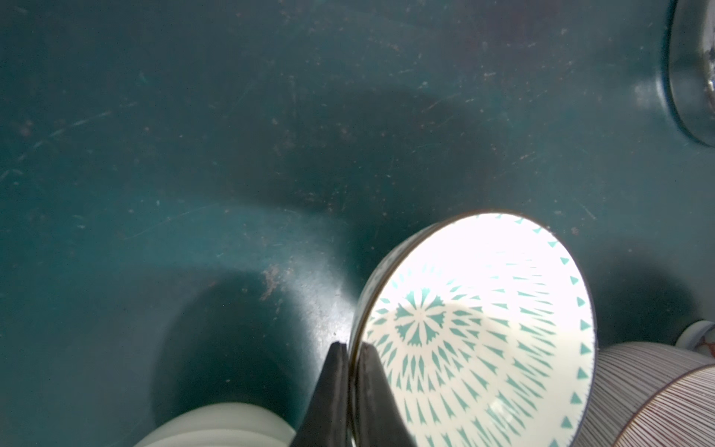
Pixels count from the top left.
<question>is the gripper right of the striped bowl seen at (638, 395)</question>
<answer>No.</answer>
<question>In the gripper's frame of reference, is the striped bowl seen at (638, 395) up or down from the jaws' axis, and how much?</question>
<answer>The gripper's vertical error to the striped bowl seen at (638, 395), expressed in its own frame, is 5.7 centimetres down.</answer>
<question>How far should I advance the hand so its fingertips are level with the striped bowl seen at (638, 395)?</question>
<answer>The remaining forward travel before the fingers are even with the striped bowl seen at (638, 395) is 2.0 centimetres.</answer>
